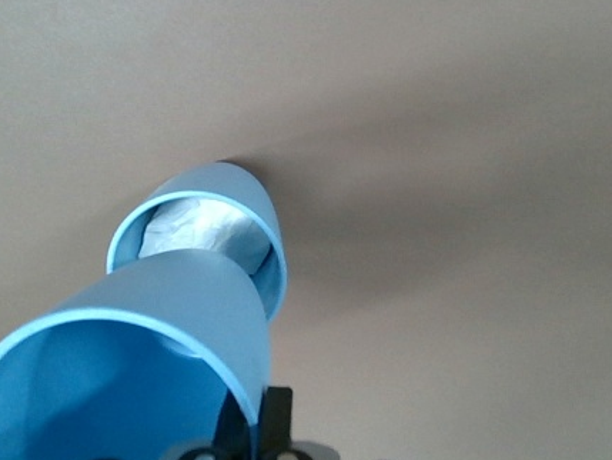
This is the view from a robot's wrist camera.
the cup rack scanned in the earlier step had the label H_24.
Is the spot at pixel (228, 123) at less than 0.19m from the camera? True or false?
False
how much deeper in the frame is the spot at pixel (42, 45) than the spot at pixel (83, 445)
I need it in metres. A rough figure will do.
0.13m
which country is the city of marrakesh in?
morocco
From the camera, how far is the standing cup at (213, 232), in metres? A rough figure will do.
0.27m
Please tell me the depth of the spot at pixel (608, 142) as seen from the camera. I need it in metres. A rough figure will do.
0.33m
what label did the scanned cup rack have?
the cup rack's label was H_24.
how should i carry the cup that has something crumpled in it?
keep it upright and move it slowly so the crumpled stuff doesn't fall out.
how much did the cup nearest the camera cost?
can't tell from the photo
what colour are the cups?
the cups are light blue.
